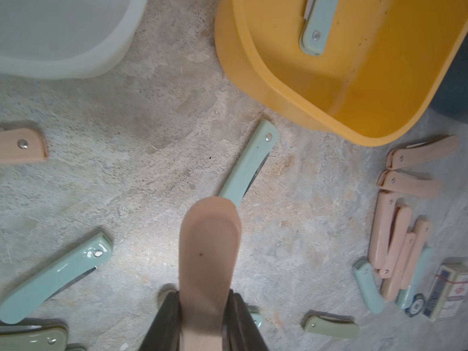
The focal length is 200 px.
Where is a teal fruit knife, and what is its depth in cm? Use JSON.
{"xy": [77, 264], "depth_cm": 16.6}
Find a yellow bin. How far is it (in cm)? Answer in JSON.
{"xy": [359, 92], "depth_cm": 19.5}
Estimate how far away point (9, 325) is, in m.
0.167
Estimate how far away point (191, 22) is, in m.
0.151
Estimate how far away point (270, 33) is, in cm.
16.7
